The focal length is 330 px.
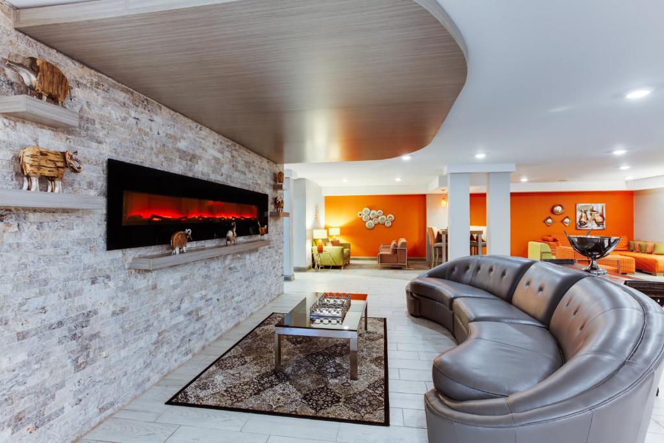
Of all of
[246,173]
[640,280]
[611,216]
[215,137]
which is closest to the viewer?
[640,280]

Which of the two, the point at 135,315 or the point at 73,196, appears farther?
the point at 135,315

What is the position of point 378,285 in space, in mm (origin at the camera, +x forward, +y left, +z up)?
(6770, -960, -1329)

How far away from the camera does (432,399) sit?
6.06 ft

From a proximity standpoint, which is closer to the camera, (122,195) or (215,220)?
(122,195)

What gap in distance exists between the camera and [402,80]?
2.29 meters

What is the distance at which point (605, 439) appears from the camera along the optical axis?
133cm

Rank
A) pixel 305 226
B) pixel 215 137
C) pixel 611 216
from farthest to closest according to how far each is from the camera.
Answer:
pixel 611 216 → pixel 305 226 → pixel 215 137

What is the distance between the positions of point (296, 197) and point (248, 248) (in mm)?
4444

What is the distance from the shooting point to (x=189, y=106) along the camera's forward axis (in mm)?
2861

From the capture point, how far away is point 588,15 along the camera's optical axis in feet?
5.74

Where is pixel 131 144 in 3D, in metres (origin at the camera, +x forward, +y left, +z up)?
(2.51, 1.54, 0.59)

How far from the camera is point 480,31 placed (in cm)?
191

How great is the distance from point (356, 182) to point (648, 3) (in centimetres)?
844

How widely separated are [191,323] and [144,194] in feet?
4.50

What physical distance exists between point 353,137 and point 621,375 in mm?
3133

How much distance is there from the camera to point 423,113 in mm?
3033

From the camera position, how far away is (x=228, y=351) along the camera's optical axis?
10.9 feet

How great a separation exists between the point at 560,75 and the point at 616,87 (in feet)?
2.15

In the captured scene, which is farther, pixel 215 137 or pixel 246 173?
pixel 246 173

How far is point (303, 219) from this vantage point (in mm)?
8172

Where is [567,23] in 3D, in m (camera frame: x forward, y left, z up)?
(1.84, -1.32, 1.11)

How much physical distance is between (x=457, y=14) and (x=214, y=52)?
4.43ft
